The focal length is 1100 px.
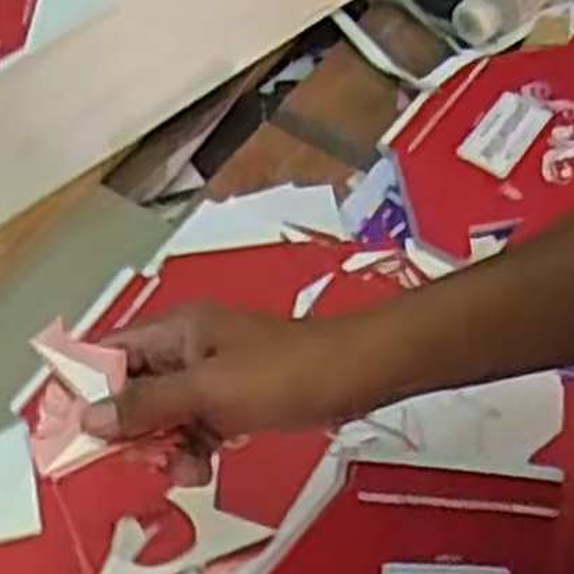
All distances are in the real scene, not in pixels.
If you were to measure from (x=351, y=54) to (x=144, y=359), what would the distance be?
53.3cm

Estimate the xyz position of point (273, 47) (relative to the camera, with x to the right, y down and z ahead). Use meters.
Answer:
(-0.012, -0.219, 1.010)

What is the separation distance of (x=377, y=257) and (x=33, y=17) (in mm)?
333

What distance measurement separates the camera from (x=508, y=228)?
34.45 inches

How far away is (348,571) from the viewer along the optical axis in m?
0.572

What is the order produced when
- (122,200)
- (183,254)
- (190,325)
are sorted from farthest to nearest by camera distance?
(122,200) > (183,254) > (190,325)

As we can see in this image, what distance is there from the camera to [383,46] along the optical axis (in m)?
1.000

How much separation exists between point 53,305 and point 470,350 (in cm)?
46.3

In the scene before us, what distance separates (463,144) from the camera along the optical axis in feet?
3.020

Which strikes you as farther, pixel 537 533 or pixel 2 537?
pixel 2 537

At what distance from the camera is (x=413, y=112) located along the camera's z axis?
3.088ft

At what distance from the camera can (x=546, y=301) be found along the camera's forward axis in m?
0.514

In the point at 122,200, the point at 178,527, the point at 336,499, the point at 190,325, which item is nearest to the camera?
the point at 190,325

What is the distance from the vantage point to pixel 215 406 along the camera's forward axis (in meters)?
0.507

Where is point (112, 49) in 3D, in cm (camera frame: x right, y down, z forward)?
(-14.1, -19.4, 91.1)

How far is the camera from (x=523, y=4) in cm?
99.3

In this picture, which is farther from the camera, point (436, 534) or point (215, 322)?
point (436, 534)

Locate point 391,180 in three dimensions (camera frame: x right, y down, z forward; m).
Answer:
(0.087, -0.088, 0.915)

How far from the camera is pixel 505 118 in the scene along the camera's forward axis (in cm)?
93.4

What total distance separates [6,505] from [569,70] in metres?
0.602

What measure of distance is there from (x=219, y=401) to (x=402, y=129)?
486 millimetres

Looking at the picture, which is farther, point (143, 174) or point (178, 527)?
point (143, 174)

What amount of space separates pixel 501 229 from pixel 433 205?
5.9 cm
